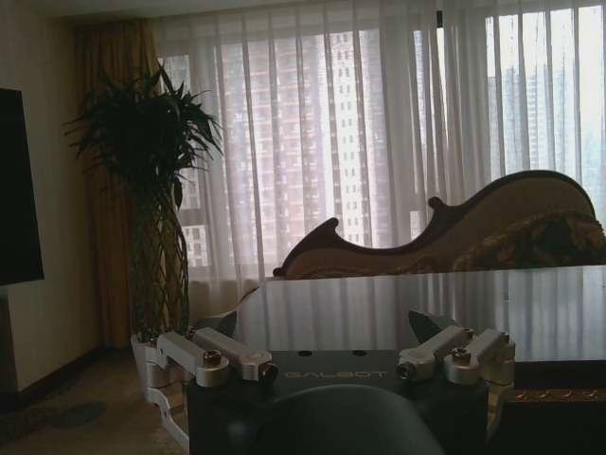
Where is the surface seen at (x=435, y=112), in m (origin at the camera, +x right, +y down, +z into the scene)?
(0.895, -0.816, 2.539)

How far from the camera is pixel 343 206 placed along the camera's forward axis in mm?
2610

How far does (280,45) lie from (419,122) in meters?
1.100

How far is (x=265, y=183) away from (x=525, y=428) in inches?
94.94

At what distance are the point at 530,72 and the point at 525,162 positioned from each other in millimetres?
602

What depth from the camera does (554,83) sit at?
8.141 feet

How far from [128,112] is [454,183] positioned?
2054 mm

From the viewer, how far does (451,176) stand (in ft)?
8.407

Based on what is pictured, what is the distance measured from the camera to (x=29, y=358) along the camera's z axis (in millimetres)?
2078

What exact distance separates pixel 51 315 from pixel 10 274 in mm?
567

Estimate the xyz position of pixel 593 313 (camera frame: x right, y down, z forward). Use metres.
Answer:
(0.362, 0.102, 0.462)

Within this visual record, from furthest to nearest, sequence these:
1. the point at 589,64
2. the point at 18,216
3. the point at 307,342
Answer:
the point at 589,64 > the point at 18,216 > the point at 307,342

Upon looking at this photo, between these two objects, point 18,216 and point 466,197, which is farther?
point 466,197

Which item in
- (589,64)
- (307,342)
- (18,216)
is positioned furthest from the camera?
(589,64)

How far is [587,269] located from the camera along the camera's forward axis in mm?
715

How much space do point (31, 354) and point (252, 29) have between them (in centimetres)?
245.7

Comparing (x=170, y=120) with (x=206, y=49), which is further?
(x=206, y=49)

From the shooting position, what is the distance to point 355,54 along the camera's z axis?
2.535 meters

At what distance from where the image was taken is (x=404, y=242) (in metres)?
2.582

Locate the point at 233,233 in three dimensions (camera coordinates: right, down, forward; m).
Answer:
(-0.507, 0.014, 2.676)

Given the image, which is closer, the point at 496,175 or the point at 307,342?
the point at 307,342

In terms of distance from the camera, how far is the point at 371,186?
2589 millimetres

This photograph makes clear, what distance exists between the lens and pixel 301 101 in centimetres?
258.5
